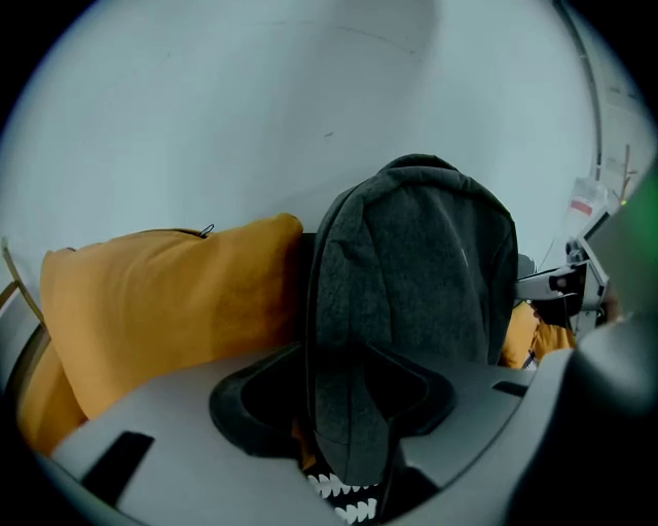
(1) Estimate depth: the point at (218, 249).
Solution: 10.1 centimeters
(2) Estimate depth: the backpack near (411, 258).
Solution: 11.1 centimeters
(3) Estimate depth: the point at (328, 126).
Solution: 14.5 centimeters
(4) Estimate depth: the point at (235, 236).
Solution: 11.0 centimeters
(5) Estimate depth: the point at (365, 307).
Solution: 10.3 centimeters
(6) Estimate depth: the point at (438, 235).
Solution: 11.2 centimeters
